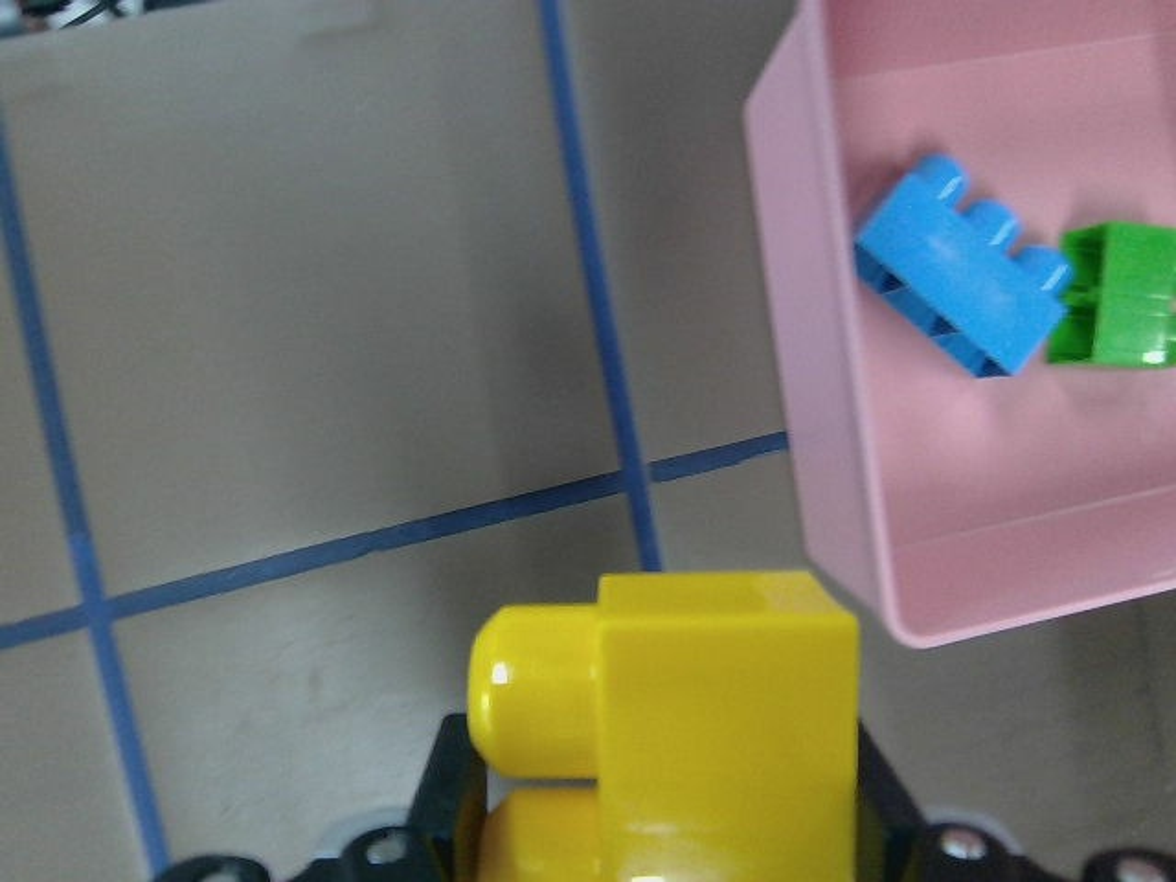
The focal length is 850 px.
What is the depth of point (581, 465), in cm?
39.3
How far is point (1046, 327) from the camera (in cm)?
37.2
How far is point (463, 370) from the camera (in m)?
0.39
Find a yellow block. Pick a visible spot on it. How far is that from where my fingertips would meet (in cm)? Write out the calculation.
Where the fingertips would meet: pixel (659, 750), depth ≈ 16.0 cm
Yellow block: pixel (708, 715), depth ≈ 12.6 cm
Forward = object depth - fingertip depth = 12.6 - 16.0 = -3.4 cm
Right of the fingertips ≈ 0.5 cm
Down from the fingertips ≈ -1.7 cm
Straight-line distance = √(forward² + right² + down²) = √((-3.4)² + 0.5² + (-1.7)²) = 3.8 cm
